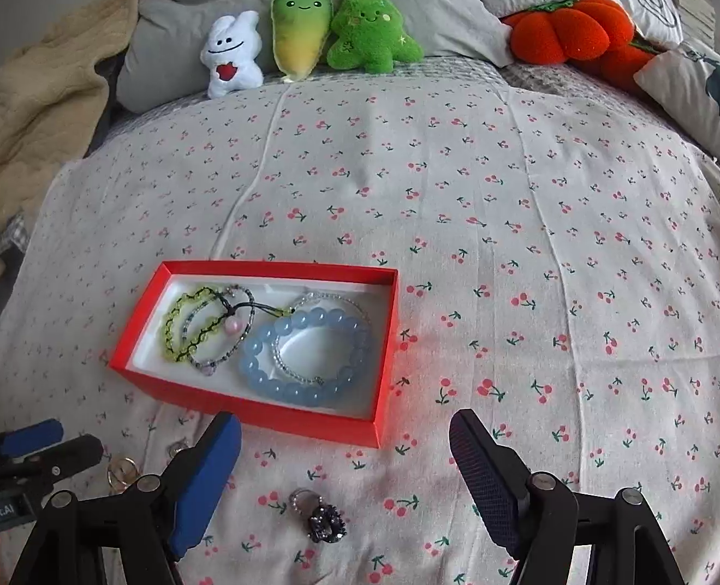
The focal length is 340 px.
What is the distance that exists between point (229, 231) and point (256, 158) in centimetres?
12.1

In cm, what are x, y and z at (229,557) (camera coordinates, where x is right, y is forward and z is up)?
(-7.8, 14.5, -15.8)

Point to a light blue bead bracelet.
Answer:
[307, 355]

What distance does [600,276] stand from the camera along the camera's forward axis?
23.0 cm

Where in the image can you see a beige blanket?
(23, 123)

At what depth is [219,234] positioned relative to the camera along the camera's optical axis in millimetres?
301

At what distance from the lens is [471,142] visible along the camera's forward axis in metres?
0.329

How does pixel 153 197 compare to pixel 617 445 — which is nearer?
pixel 617 445

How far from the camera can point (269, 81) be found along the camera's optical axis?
51.6 centimetres

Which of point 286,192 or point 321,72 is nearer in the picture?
point 286,192

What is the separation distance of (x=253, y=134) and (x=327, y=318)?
1.002 feet

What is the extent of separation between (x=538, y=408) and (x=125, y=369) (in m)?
0.261

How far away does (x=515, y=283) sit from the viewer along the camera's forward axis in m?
0.233

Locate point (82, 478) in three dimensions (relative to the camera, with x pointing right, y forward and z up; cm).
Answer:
(-22.8, 17.2, -14.6)

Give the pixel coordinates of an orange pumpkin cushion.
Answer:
[569, 30]

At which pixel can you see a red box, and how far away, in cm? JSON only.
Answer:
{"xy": [257, 415], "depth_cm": 17.0}

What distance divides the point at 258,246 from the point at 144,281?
0.124m

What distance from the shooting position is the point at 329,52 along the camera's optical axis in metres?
0.480

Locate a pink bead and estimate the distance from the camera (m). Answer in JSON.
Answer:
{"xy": [234, 326], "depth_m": 0.199}

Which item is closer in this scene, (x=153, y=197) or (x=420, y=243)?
(x=420, y=243)

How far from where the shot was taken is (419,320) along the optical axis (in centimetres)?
23.1

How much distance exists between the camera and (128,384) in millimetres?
217

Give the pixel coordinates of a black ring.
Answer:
(324, 521)
